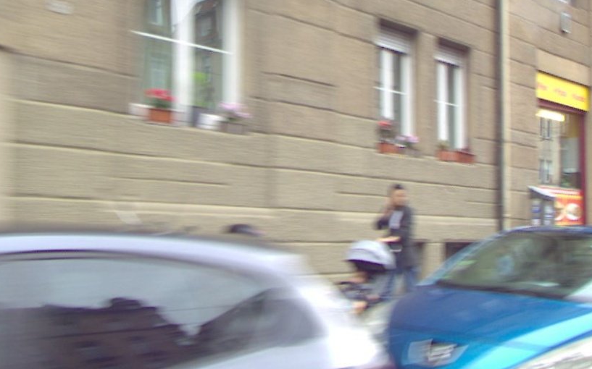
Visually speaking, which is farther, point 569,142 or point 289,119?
point 569,142

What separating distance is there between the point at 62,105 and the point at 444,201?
246 inches

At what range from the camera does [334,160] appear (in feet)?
30.2

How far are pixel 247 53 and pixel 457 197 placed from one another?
175 inches

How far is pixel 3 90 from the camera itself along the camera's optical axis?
609cm

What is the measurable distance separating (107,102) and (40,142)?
0.82 meters

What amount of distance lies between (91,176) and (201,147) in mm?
1421

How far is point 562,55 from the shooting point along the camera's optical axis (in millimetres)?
13925

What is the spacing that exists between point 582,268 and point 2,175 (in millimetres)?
5034

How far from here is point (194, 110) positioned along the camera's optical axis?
7.70m

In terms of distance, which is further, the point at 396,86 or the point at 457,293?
the point at 396,86

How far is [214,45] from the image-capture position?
8.78 m

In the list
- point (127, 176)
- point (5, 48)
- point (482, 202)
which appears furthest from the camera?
point (482, 202)

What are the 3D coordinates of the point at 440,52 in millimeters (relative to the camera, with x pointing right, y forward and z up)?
(2202, 11338, 1952)

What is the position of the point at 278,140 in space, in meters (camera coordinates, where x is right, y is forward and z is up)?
(-0.22, 8.52, 0.51)

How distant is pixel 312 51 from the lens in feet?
29.5

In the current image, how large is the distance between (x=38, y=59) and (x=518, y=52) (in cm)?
875

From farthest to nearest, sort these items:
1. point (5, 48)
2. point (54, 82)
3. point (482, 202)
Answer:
point (482, 202) → point (54, 82) → point (5, 48)

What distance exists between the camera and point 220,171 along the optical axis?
312 inches

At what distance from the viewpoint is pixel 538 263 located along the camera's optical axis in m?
6.21

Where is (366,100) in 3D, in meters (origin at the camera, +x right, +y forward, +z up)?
(0.92, 9.74, 1.08)

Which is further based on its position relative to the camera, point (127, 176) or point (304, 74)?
point (304, 74)

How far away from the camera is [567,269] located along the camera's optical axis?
6.34 m
